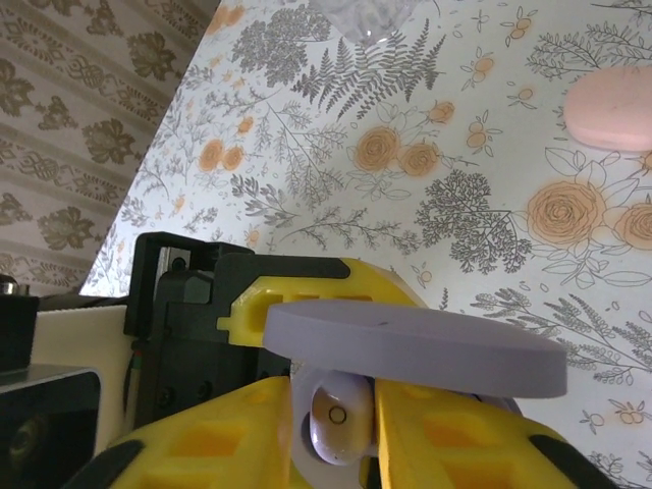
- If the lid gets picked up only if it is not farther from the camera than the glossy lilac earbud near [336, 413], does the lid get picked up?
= yes
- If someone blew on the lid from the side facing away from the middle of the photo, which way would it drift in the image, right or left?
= left
